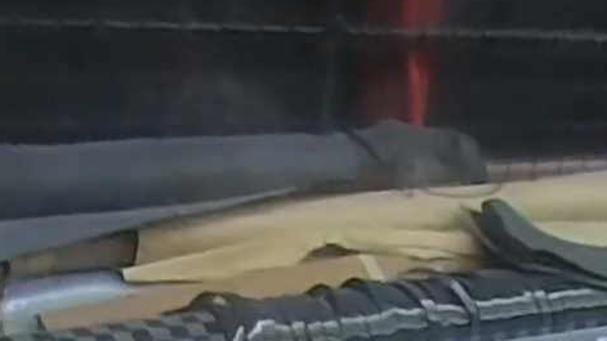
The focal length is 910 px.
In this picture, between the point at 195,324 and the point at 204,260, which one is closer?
the point at 195,324

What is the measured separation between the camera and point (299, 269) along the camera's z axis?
3.631 ft

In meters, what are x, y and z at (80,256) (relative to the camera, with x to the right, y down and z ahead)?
(-0.250, 0.096, 1.003)

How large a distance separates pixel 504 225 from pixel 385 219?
0.164m

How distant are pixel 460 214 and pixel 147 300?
44.2 cm

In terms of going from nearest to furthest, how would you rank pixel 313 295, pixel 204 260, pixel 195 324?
pixel 195 324
pixel 313 295
pixel 204 260

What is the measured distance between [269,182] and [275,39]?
0.599 ft

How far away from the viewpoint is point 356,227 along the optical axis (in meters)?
1.166

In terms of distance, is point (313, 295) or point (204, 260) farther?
point (204, 260)

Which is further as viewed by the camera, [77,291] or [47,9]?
[47,9]

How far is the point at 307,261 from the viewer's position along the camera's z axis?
110.2cm

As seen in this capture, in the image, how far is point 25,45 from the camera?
1182mm

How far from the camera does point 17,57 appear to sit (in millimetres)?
1207

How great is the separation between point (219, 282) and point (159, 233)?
10.8 cm

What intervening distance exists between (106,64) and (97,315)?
33.9 centimetres

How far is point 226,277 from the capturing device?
107.7cm

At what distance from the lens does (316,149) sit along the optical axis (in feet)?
3.898

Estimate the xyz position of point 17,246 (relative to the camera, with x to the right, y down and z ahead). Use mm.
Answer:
(-326, 86, 1009)

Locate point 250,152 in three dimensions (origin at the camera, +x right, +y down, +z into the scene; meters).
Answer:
(-0.066, -0.022, 1.128)

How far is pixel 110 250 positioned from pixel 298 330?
0.244 metres

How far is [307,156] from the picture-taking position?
1.182 metres

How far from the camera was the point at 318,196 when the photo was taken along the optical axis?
1.208 m

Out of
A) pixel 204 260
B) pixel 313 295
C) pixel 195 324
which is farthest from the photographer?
pixel 204 260
